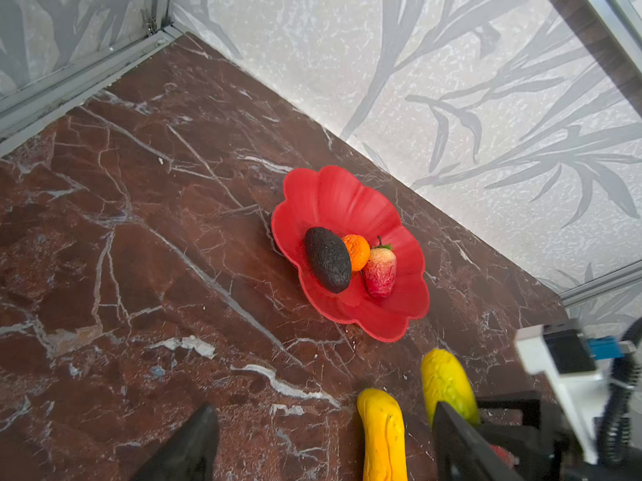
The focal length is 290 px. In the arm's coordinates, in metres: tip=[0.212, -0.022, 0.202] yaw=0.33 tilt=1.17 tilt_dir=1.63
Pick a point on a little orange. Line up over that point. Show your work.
Little orange: at (356, 242)
Spot straight below the gripper: (190, 458)
Gap right in the image: about 0.151 m
Gap up in the image: about 0.233 m
Image right, in the arm's axes = (cos(yaw), sin(yaw)) = (cos(0.33), sin(0.33)) = (0.946, 0.324)
Image up, in the arm's axes = (-sin(yaw), cos(yaw)) = (-0.324, 0.946)
Move = gap right * image right + gap up * image up = 0.151 * (0.946, 0.324) + 0.233 * (-0.324, 0.946) = (0.067, 0.269) m
Target = tip + move = (0.212, -0.022) + (0.067, 0.269) = (0.279, 0.247) m
Length of the move = sqrt(0.067^2 + 0.269^2) = 0.277 m
Already lined up (within 0.02 m)? 0.277 >= 0.02, so no
